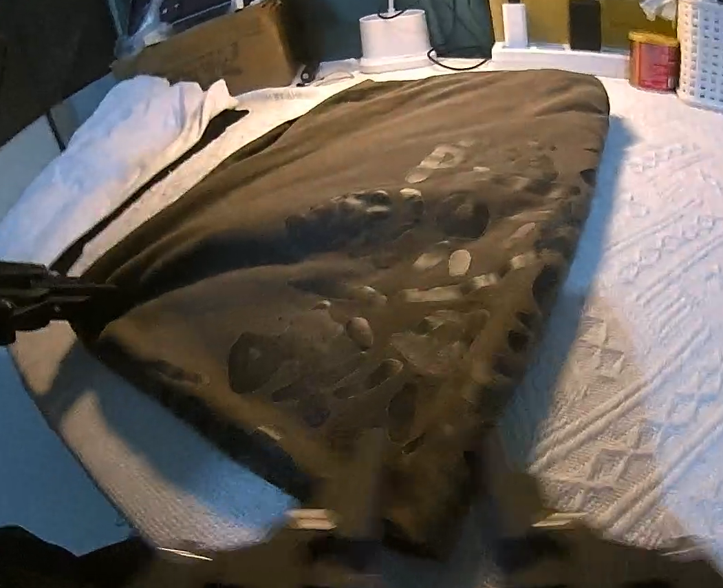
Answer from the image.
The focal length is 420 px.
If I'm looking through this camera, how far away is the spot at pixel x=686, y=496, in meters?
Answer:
About 0.085 m from the camera.
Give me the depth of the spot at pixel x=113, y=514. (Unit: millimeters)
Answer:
It's 133 mm away.
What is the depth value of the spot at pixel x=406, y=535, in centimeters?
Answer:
Looks like 9.0 cm.
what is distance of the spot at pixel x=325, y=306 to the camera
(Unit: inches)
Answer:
It's about 6.4 in away.
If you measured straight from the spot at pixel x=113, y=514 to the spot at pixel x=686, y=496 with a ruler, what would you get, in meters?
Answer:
Best guess: 0.204 m.
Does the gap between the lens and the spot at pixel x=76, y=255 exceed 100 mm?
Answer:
Yes
